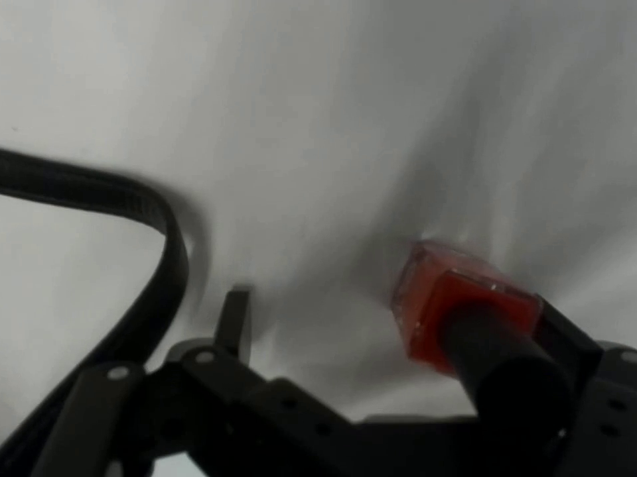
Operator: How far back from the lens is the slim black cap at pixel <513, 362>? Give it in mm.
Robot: 108
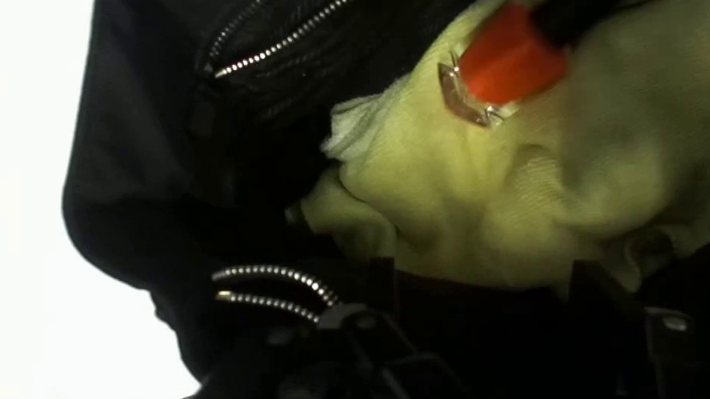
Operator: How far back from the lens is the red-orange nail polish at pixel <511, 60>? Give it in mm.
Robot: 194
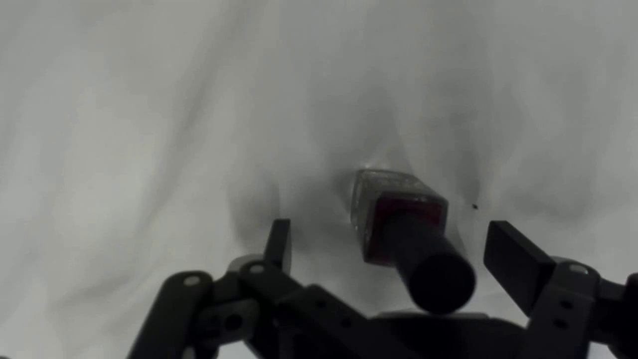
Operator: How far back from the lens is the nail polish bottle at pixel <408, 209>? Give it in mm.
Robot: 126
